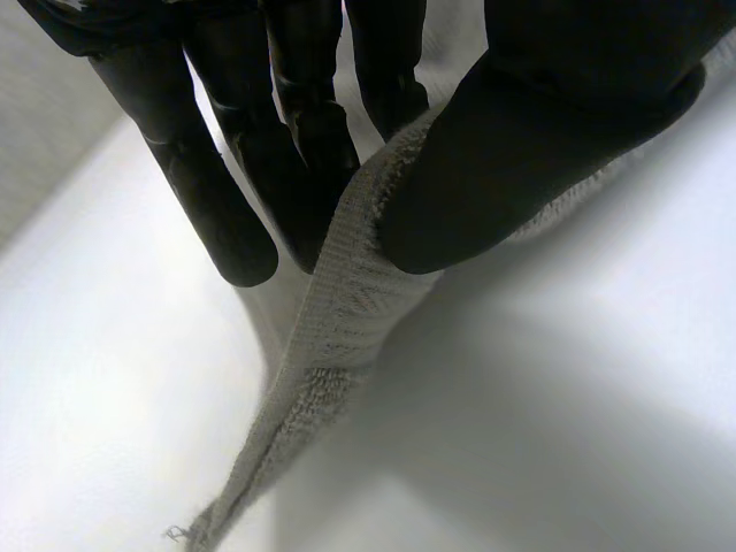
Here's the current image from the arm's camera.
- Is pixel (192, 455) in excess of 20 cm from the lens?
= yes
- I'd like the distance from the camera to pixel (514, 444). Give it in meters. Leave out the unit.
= 0.263
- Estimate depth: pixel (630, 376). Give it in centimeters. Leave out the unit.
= 25.8
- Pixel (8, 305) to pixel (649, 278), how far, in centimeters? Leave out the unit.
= 62.1
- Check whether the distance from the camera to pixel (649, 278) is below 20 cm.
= no
